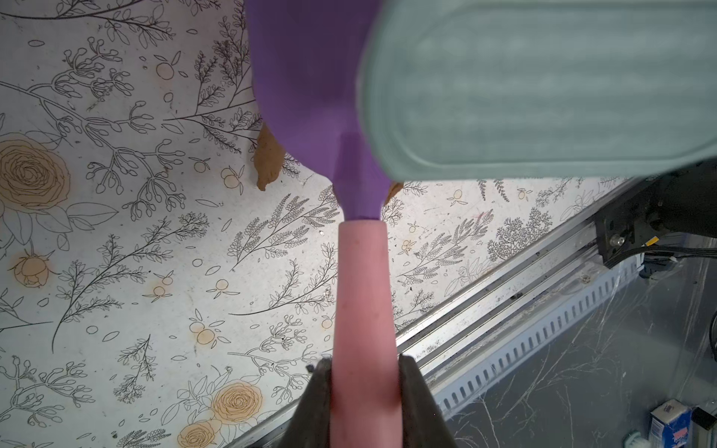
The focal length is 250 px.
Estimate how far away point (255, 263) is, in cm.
19.4
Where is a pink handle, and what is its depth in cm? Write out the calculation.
Position in the image: (364, 364)
Opposite edges: (334, 333), (394, 333)
Apparent size = 394 − 334 = 60 px
True size ≈ 1.9 cm
Distance = focal length × true size ÷ apparent size = 250 × 1.9 ÷ 60 = 7.9 cm
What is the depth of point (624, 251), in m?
0.295
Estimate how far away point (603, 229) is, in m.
0.289
